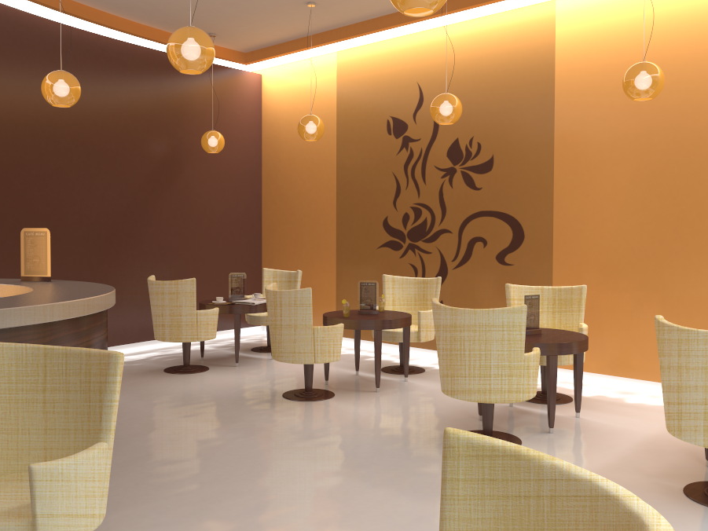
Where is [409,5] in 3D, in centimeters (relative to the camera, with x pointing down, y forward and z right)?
(-117, 311, 25)

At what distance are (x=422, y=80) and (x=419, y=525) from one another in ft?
19.2

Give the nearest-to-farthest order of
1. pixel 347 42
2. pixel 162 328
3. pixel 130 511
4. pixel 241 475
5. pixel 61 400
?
pixel 61 400 → pixel 130 511 → pixel 241 475 → pixel 162 328 → pixel 347 42

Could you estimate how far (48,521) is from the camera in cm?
248

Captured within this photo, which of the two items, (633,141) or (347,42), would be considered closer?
(633,141)

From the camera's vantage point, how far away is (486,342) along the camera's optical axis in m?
4.62

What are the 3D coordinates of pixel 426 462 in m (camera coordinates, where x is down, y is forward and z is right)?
(1.28, 4.55, 0.47)

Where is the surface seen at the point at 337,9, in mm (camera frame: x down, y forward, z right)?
(-2886, 7810, -186)

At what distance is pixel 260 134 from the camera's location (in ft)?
33.4

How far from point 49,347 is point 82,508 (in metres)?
0.78

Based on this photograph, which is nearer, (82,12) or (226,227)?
(82,12)

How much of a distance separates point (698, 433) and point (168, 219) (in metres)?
6.96

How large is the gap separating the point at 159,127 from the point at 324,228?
8.18ft

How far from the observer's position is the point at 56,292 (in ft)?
14.6

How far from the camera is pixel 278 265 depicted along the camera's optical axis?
396 inches

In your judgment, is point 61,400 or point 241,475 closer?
point 61,400

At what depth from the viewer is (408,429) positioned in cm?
530

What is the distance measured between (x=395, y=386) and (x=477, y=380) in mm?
2184

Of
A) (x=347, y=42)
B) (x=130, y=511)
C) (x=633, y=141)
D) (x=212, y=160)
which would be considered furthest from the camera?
(x=212, y=160)

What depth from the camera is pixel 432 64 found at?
26.6 feet

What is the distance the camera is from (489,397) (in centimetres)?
468

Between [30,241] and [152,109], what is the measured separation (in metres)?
3.82

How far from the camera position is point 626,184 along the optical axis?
665 centimetres
